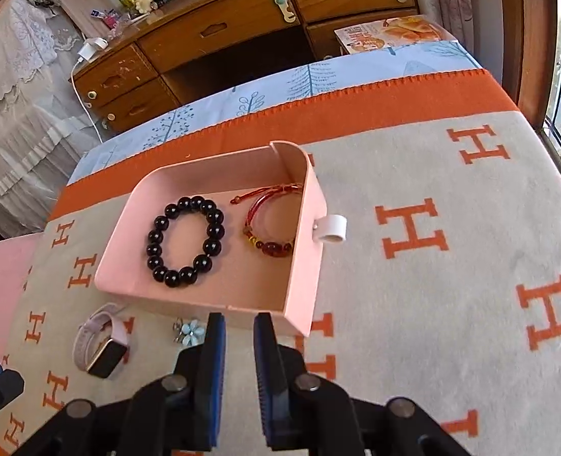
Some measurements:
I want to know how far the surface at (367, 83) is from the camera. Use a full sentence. From where the picture was taken, the surface at (367, 83) is about 0.313 m away.
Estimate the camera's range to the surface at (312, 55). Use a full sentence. From where the picture was taken, the surface at (312, 55) is about 0.926 m away.
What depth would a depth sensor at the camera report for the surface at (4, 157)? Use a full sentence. Relative to the camera, the surface at (4, 157) sits at a depth of 1.056 m.
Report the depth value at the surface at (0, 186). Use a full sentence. From where the picture was taken, the surface at (0, 186) is about 1.188 m away.
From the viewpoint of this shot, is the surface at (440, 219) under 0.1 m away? no
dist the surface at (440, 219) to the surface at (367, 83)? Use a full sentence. Measured in 3D, the distance from the surface at (440, 219) to the surface at (367, 83) is 0.188 m.
